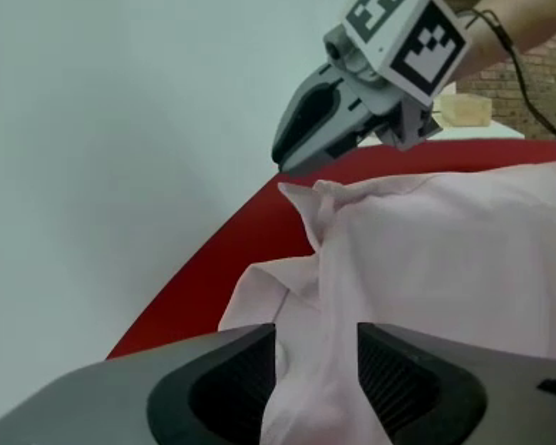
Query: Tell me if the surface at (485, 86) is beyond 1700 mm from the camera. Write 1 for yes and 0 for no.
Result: 0
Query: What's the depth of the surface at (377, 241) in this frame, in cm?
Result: Roughly 19.4 cm.
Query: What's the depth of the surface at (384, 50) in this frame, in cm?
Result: Roughly 9.8 cm.
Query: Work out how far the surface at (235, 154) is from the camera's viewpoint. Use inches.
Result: Roughly 16.2 in.
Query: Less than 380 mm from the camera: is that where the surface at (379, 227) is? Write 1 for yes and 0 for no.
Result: 1
